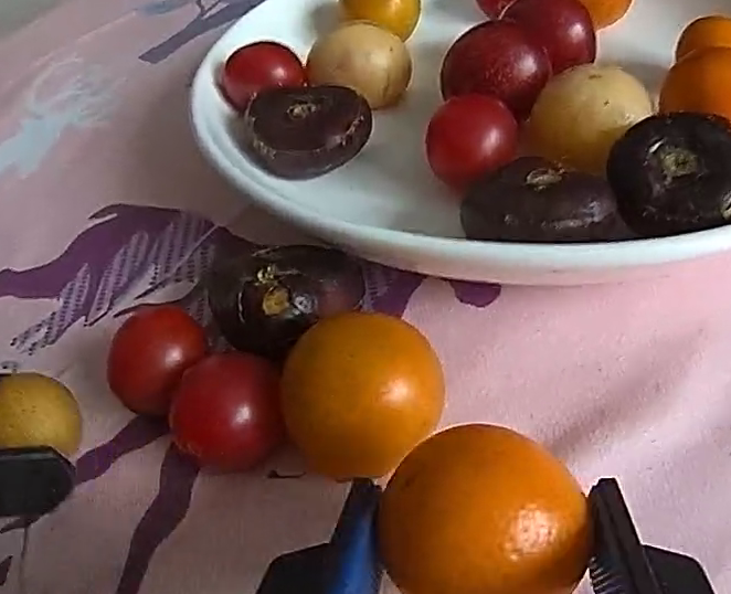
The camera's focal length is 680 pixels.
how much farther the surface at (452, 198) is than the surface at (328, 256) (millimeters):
33
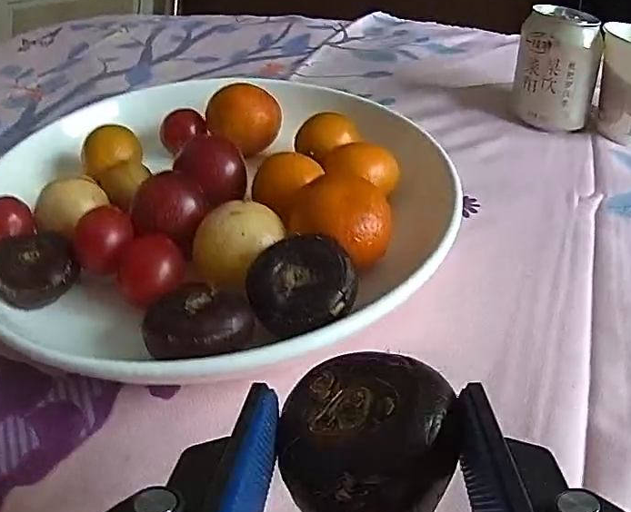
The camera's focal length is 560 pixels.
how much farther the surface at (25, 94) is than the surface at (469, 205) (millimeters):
156
